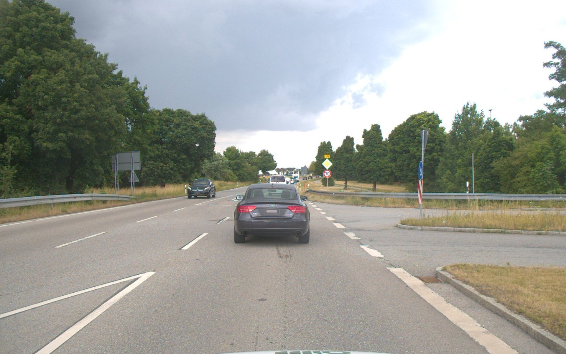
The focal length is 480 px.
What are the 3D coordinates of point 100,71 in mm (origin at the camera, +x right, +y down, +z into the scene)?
(-11115, -5798, 28185)

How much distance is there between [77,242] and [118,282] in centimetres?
499

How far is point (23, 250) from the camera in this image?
1006 cm

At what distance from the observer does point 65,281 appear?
7.06 metres

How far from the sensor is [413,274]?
25.4ft

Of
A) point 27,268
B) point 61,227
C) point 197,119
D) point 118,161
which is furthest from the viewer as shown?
point 197,119

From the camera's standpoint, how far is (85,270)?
313 inches

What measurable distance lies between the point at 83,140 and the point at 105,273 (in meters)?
21.4

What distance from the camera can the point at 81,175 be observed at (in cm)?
4244

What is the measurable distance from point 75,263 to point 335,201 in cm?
2354

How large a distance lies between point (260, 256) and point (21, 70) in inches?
904

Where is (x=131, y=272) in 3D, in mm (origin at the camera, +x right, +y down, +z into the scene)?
(-2532, 1522, 7737)

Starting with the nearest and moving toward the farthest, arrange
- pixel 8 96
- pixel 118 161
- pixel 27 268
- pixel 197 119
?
pixel 27 268 → pixel 8 96 → pixel 118 161 → pixel 197 119

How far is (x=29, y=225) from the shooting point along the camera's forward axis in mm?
15289

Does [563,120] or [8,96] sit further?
[563,120]

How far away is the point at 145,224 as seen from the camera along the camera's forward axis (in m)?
15.9

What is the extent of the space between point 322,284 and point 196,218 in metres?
12.4

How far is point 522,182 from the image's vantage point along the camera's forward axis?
3041 centimetres

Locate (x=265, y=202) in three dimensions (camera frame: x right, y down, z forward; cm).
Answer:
(-49, 59, 1047)

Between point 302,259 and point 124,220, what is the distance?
10.3 meters

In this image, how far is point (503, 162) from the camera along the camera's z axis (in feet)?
106

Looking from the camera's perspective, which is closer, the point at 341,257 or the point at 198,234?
the point at 341,257

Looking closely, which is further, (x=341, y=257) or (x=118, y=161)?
(x=118, y=161)
